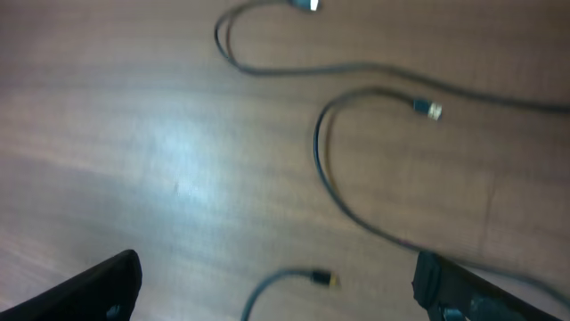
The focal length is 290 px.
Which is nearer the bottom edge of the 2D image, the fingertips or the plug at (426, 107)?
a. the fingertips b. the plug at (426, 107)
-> a
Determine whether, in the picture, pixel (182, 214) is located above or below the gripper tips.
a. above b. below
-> a
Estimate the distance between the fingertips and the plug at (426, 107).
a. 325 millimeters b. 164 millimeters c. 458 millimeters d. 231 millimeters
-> a
